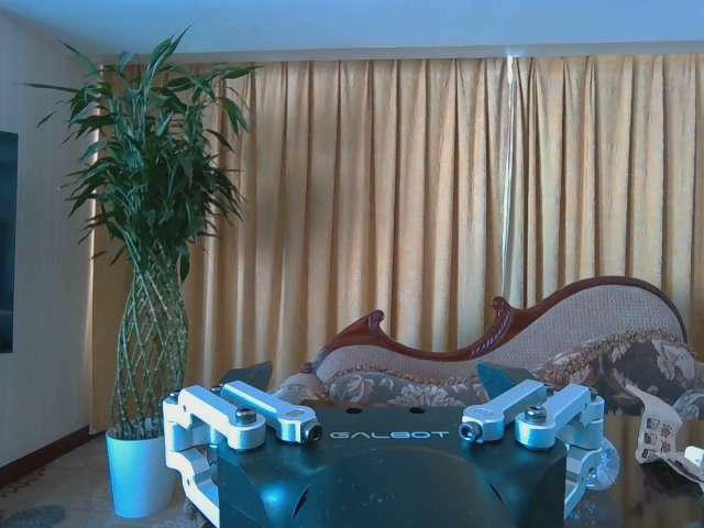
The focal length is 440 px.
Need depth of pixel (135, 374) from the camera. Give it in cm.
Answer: 191 cm
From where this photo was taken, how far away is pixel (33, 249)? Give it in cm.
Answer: 224 cm
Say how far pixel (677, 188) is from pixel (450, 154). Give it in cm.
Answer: 129 cm
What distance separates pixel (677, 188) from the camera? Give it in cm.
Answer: 243 cm
